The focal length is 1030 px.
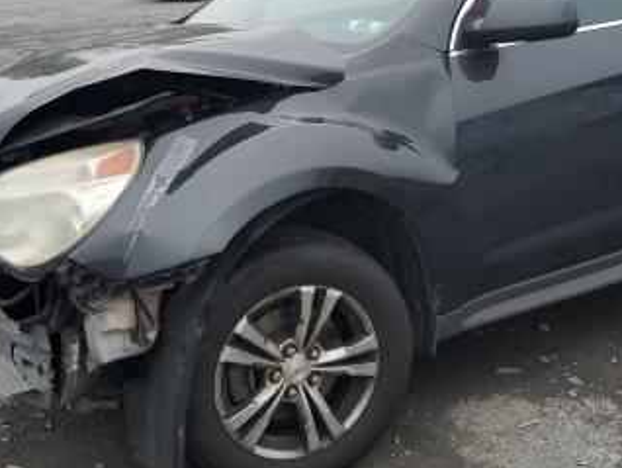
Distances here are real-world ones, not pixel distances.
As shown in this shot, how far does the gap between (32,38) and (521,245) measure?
14.9m

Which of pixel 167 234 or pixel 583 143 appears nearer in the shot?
pixel 167 234

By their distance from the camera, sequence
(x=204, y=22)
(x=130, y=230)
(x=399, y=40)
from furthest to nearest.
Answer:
(x=204, y=22) → (x=399, y=40) → (x=130, y=230)

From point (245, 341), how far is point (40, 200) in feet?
2.30

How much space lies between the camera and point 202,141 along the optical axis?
2973mm

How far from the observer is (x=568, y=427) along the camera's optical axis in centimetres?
352

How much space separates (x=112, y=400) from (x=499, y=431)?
131 cm

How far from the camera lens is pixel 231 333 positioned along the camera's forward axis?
299 centimetres

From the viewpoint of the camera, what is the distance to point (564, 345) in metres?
4.16

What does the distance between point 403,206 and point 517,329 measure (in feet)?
4.48

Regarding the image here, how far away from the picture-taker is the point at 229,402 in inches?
122

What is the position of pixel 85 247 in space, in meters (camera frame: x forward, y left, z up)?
(2.81, 0.60, -0.03)

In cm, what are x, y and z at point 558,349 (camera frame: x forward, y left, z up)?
(413, -100, -47)

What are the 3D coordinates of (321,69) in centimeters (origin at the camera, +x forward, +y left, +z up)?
(318, -3, 51)

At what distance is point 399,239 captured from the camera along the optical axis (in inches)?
132

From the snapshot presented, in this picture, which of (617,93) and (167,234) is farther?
(617,93)

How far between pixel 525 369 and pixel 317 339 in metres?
1.16

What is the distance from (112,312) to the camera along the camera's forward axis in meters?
2.87

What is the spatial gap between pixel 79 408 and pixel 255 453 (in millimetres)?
528

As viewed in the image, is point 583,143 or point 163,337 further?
point 583,143

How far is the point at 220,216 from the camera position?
9.42 feet

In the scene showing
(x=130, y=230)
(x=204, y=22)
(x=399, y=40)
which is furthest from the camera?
(x=204, y=22)

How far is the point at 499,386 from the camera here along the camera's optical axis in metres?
3.86
